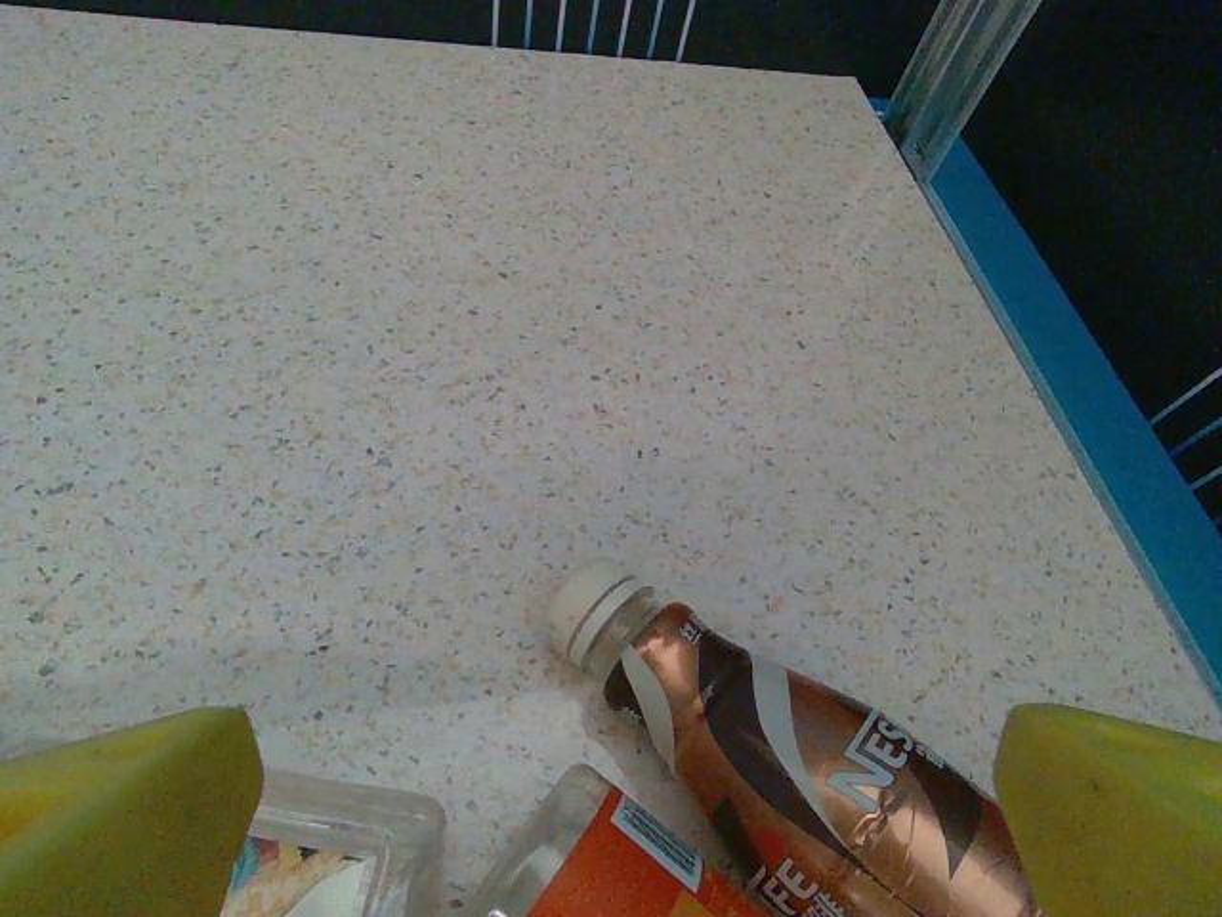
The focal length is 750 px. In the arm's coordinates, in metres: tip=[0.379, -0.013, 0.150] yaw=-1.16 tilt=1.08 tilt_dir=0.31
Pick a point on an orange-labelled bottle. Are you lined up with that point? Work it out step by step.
Orange-labelled bottle: pixel (631, 860)
Spot straight below the gripper: (554, 843)
Offset right in the image ≈ 0.017 m
Offset up in the image ≈ -0.002 m
Image right, in the arm's axes = (cos(yaw), sin(yaw)) = (cos(-1.16), sin(-1.16)) = (0.399, -0.917)
Image up, in the arm's axes = (-sin(yaw), cos(yaw)) = (0.917, 0.399)
Move = offset right × image right + offset up × image up = 0.017 × (0.399, -0.917) + (-0.002) × (0.917, 0.399) = (0.005, -0.016) m
Goal = tip + move = (0.379, -0.013) + (0.005, -0.016) = (0.384, -0.029) m
Distance to move = √(0.005² + (-0.016)²) = 0.017 m
Lined up (within 0.02 m)? 0.017 < 0.02, so yes
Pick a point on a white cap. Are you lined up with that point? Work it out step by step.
White cap: pixel (590, 606)
Spot straight below the gripper: (554, 843)
Offset right in the image ≈ 0.010 m
Offset up in the image ≈ 0.066 m
Image right, in the arm's axes = (cos(yaw), sin(yaw)) = (cos(-1.16), sin(-1.16)) = (0.399, -0.917)
Image up, in the arm's axes = (-sin(yaw), cos(yaw)) = (0.917, 0.399)
Move = offset right × image right + offset up × image up = 0.010 × (0.399, -0.917) + 0.066 × (0.917, 0.399) = (0.065, 0.017) m
Goal = tip + move = (0.379, -0.013) + (0.065, 0.017) = (0.444, 0.004) m
Distance to move = √(0.065² + 0.017²) = 0.067 m
Lined up (within 0.02 m)? 0.067 ≥ 0.02, so no
